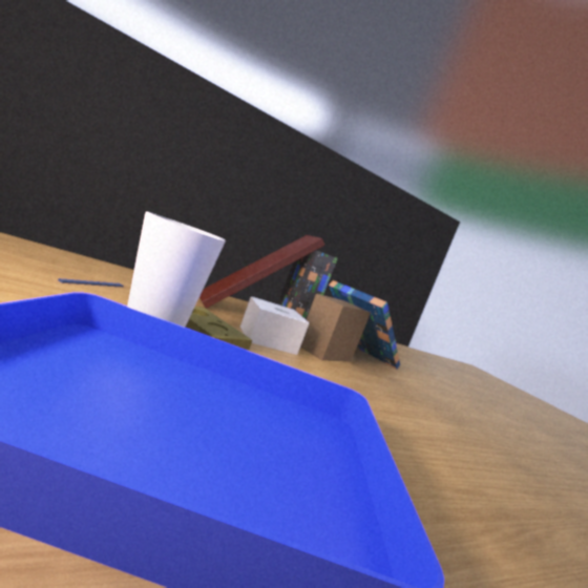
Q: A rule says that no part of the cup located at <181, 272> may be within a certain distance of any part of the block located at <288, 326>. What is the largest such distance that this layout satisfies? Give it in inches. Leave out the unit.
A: 4
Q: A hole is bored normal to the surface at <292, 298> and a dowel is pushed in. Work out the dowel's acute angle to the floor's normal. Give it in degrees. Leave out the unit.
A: 90
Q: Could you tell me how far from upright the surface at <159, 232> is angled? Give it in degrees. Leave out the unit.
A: 6
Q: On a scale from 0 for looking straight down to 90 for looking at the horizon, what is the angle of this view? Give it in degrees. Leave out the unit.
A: 84
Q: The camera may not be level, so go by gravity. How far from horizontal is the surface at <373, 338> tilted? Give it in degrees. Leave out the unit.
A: 37
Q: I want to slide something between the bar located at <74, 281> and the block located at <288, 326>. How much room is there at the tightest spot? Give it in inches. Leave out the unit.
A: 7
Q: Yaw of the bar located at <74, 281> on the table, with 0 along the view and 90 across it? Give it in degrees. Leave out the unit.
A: 22
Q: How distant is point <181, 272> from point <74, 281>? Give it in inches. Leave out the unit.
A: 7
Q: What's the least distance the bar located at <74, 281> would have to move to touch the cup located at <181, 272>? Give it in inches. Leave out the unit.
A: 5
